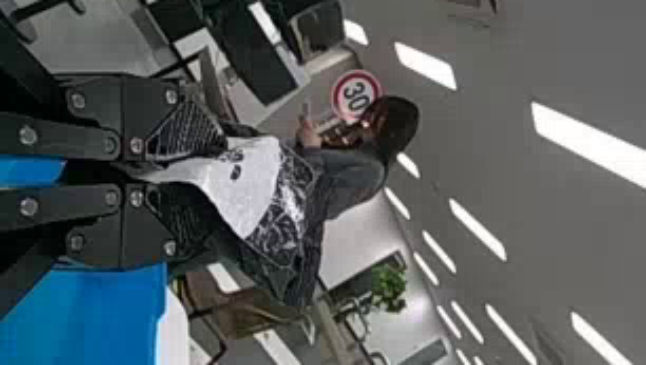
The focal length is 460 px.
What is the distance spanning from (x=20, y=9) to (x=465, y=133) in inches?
141.45

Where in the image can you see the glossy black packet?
(279, 222)

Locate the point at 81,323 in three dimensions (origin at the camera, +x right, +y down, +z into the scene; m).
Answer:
(-0.271, 0.160, 0.549)

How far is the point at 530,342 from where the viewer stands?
5130mm

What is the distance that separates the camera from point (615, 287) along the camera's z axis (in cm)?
319.7

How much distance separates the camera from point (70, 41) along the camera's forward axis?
377.6 centimetres

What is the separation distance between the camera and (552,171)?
10.838ft

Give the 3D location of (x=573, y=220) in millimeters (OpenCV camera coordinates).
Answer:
(1912, 293, 3330)

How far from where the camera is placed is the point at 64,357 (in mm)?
493

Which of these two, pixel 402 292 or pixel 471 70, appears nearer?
pixel 471 70

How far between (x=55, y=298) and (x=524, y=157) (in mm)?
3600

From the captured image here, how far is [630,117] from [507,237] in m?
2.36

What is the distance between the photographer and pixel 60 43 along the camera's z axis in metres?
3.55

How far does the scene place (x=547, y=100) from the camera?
9.728 ft

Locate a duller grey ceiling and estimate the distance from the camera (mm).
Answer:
[507, 55], 3158 mm

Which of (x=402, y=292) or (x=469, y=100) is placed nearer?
(x=469, y=100)

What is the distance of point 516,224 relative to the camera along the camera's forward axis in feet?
13.87

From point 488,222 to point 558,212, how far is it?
4.343 feet

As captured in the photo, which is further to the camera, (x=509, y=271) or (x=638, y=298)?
(x=509, y=271)
